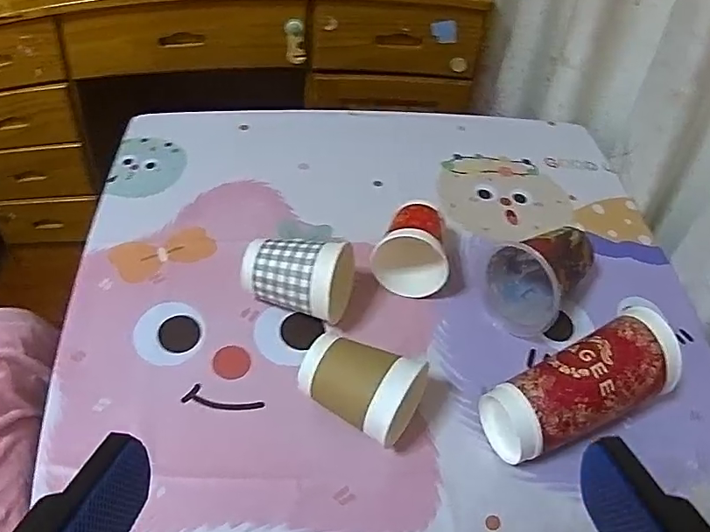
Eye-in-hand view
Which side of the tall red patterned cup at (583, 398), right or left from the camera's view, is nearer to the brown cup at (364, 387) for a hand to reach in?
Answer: left
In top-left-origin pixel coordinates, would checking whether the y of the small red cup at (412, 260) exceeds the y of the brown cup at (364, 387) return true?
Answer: no
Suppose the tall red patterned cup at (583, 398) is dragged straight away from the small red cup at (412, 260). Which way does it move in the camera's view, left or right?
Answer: right
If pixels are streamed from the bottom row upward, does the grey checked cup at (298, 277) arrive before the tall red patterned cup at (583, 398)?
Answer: no
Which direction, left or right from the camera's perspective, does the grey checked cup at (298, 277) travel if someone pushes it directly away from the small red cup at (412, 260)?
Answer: left
